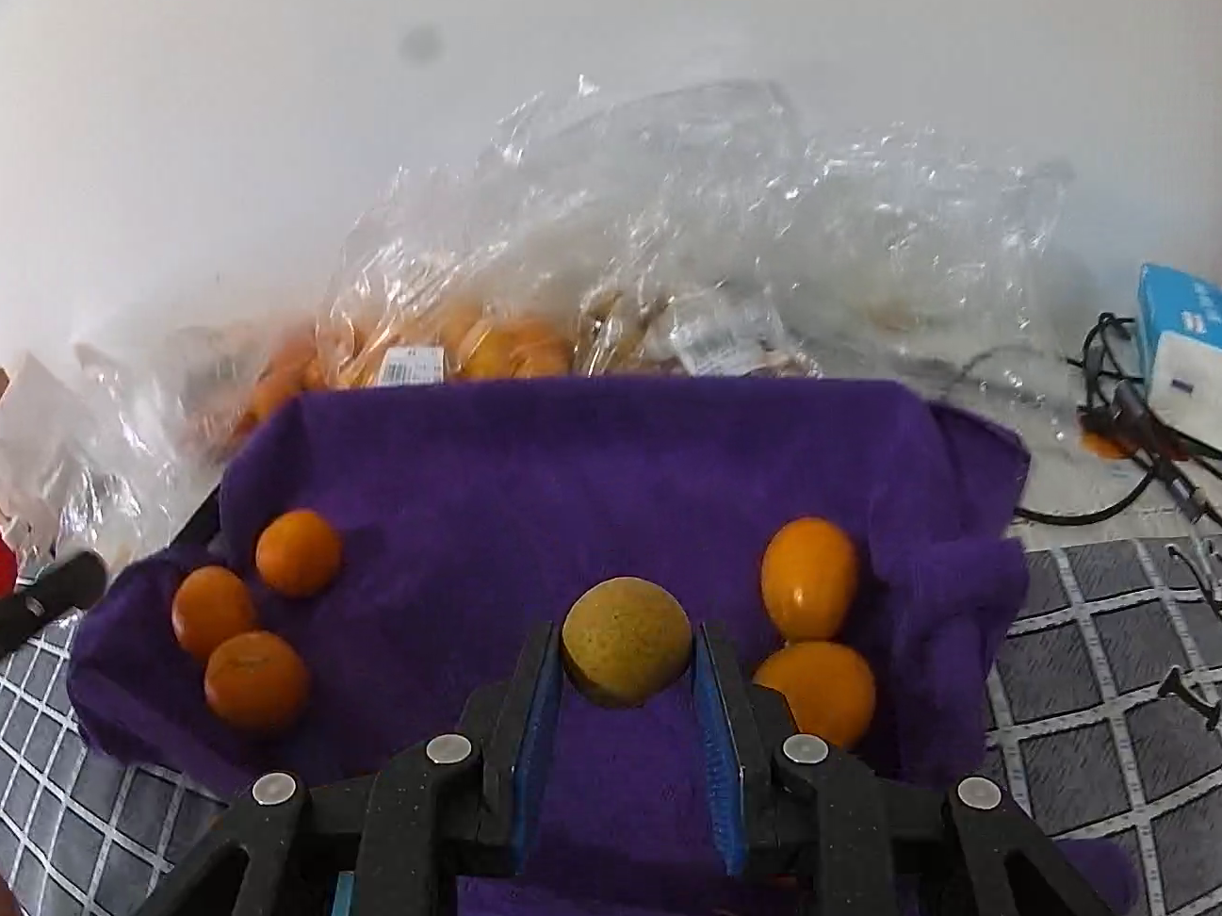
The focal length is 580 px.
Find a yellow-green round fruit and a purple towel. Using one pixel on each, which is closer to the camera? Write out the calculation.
Yellow-green round fruit: at (627, 639), depth ~ 10.5 cm
Purple towel: at (481, 507), depth ~ 25.2 cm
Depths: 10.5 < 25.2
Closer: yellow-green round fruit
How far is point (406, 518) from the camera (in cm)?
25.4
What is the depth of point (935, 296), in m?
0.278
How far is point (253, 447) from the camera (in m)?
0.273
